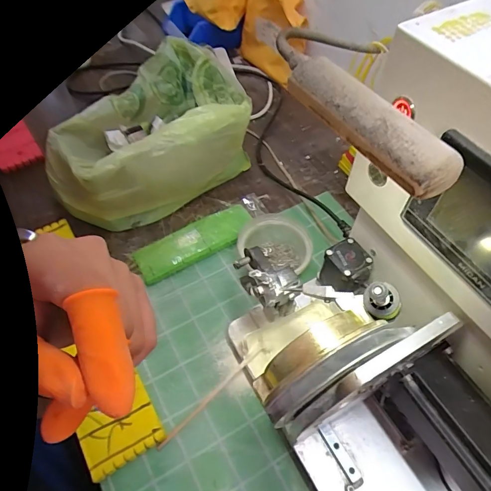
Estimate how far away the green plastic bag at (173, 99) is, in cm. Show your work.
Endpoints: (66, 209), (235, 76)
Real size ≈ 33.4 cm
Apparent size = √((235 − 66)² + (209 − 76)²) = 215 px
Focal length ≈ 380 px
Distance from the camera = focal length × real size ÷ apparent size = 380 × 33.4 ÷ 215 = 59.0 cm
